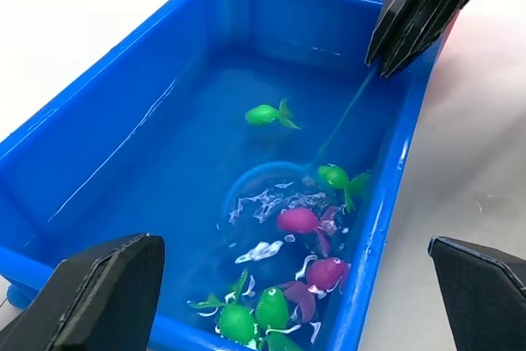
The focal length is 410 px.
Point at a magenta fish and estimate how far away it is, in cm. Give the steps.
Location: (299, 220)
Endpoints: (278, 216), (333, 232)
Apparent size = √((333 - 278)² + (232 - 216)²) = 57 px
True size ≈ 3.4 cm
Distance = focal length × true size / apparent size = 410 × 3.4 / 57 = 24.5 cm
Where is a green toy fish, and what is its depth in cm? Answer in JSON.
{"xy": [261, 115], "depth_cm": 28.5}
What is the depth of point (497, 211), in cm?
28.8
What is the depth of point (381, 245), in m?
0.176
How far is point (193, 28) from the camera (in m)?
0.298
